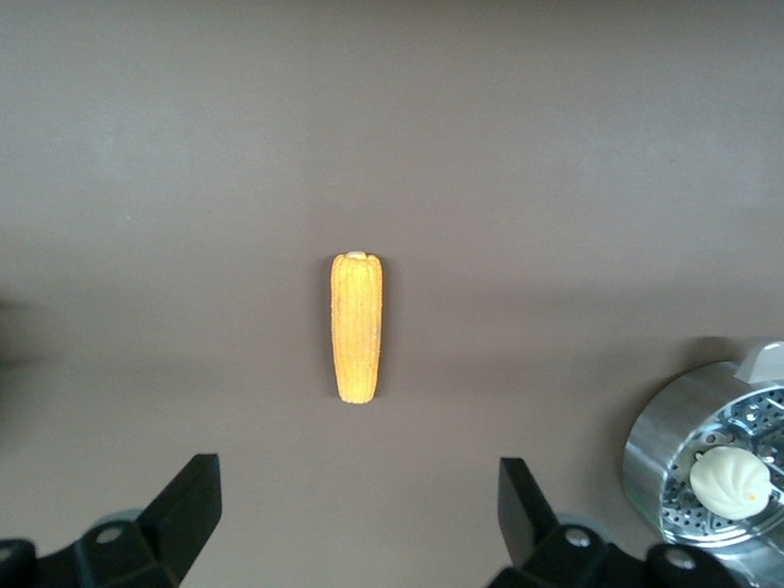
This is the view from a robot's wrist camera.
Operator: how far is the perforated steel steamer off the gripper centerline, left or right?
A. left 337mm B. right 337mm
Robot: B
Operator: The gripper should point straight at the corn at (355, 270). How far must it move in each in-plane direction?
A. right 24mm / down 50mm B. left 24mm / down 50mm C. left 24mm / up 50mm D. right 24mm / up 50mm
Robot: C
Operator: Along the direction of approach, how far does the perforated steel steamer lie ahead of the tips?
A. 281mm B. 132mm C. 1276mm D. 599mm
Robot: A
